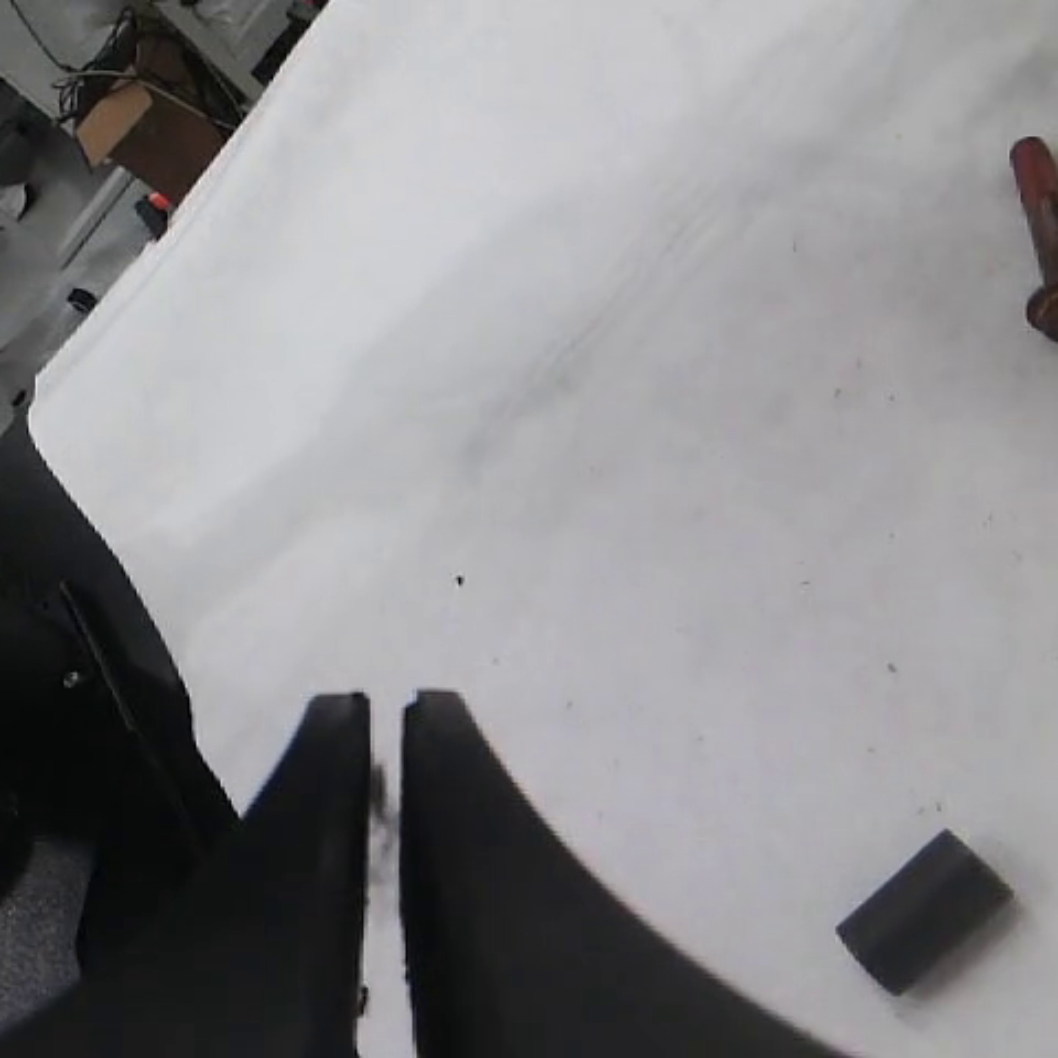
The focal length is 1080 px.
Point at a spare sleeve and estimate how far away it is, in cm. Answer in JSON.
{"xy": [924, 911], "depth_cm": 23.2}
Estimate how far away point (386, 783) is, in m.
0.362
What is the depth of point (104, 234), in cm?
287.9
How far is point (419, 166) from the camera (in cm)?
53.5
